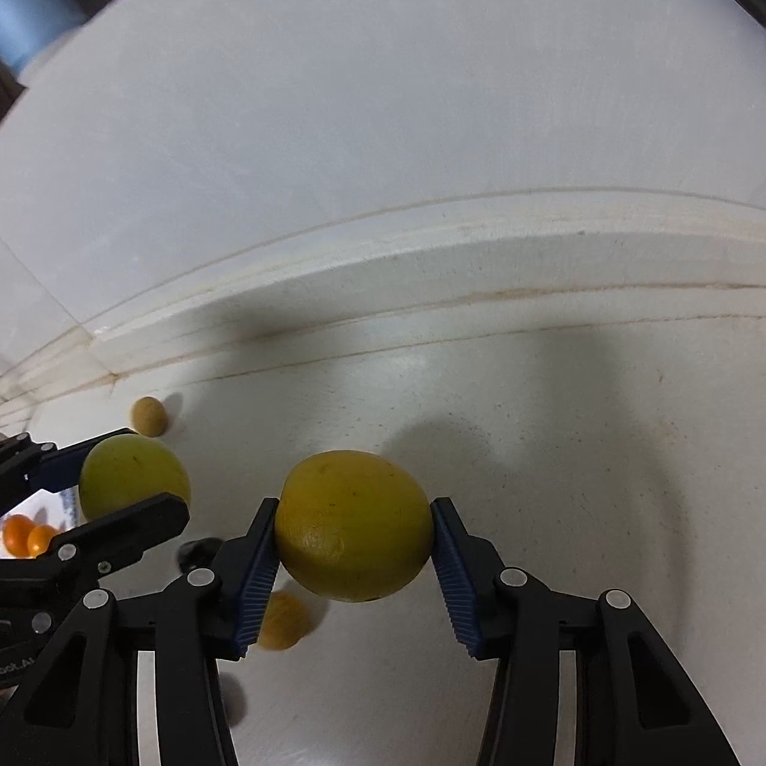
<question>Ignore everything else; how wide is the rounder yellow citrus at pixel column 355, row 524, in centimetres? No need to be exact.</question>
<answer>Close to 5 centimetres.</answer>
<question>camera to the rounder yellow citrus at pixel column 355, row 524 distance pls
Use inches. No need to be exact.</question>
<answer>Somewhere near 4 inches.</answer>
